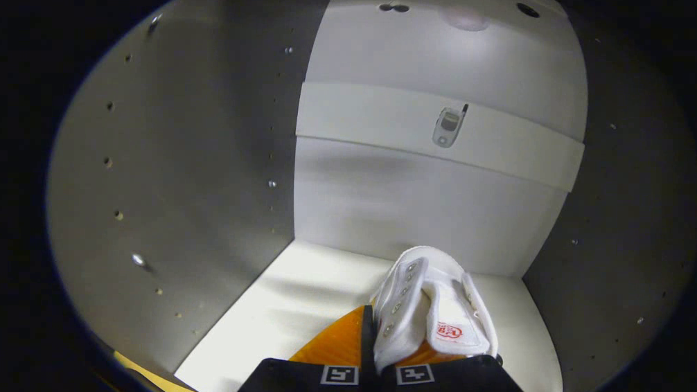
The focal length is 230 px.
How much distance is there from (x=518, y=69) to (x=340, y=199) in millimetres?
279

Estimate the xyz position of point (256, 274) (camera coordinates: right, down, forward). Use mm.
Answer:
(-104, 96, 223)

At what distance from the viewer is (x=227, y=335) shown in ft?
0.440

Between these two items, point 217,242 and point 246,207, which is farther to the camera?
point 246,207

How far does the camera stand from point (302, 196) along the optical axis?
284 millimetres

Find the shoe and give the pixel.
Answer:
(429, 304)

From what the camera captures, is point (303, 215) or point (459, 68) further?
point (303, 215)

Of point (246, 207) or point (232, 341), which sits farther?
point (246, 207)

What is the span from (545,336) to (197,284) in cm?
33.8

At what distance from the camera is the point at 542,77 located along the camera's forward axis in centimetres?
14.9

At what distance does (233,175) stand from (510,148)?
273 millimetres

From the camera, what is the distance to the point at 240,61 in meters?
0.133

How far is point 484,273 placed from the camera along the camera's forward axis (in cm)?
25.0

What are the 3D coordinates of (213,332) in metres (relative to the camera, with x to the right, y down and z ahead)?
(-0.124, 0.129, 0.133)

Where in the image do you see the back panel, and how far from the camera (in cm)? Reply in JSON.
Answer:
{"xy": [415, 207], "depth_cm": 24.8}

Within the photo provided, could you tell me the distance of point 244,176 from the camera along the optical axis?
7.49 inches

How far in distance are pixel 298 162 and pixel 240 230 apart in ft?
0.387

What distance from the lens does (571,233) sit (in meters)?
0.157

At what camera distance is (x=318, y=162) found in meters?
0.262
